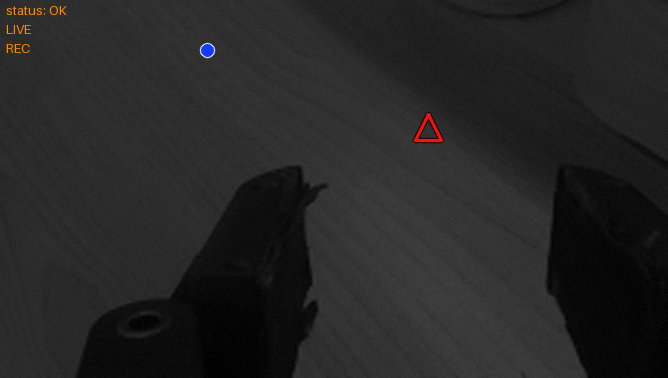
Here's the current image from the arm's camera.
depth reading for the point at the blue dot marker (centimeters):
28
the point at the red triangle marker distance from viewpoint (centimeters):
23
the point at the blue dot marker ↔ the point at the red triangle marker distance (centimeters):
11
